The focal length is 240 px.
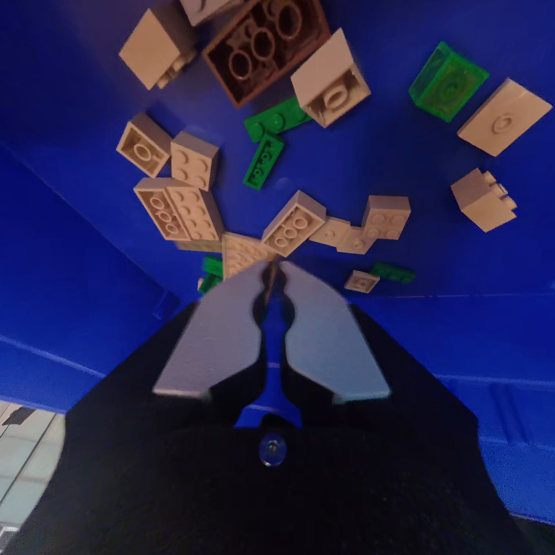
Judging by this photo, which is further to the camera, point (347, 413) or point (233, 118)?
point (233, 118)

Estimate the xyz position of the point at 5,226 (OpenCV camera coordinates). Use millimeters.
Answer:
(-135, -25, 120)

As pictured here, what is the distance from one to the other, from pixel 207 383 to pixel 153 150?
0.091 meters

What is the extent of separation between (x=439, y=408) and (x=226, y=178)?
0.372 feet

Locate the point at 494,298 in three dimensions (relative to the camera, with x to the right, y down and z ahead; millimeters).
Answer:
(126, 13, 142)

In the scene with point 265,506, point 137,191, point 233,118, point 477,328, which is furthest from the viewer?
point 477,328

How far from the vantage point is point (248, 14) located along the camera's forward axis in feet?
0.207

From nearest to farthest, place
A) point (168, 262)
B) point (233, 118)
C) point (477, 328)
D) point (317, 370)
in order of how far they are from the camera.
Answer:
1. point (317, 370)
2. point (233, 118)
3. point (477, 328)
4. point (168, 262)

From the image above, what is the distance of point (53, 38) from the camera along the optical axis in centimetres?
8.2

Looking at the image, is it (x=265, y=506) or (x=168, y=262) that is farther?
(x=168, y=262)

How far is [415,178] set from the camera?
98 mm

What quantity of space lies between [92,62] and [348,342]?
0.424ft

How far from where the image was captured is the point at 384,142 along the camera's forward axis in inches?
3.54

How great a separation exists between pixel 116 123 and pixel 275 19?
77 millimetres

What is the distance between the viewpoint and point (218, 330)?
8.2cm

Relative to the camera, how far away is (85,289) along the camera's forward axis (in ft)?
0.502

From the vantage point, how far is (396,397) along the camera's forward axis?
0.063 metres

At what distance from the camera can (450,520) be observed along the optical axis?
0.040m

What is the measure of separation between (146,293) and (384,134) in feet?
0.613

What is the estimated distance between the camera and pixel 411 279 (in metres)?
0.140

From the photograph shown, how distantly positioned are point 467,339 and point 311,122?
0.452 ft

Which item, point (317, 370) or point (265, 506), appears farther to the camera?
point (317, 370)

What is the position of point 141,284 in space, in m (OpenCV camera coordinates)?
(-0.105, 0.006, 0.188)
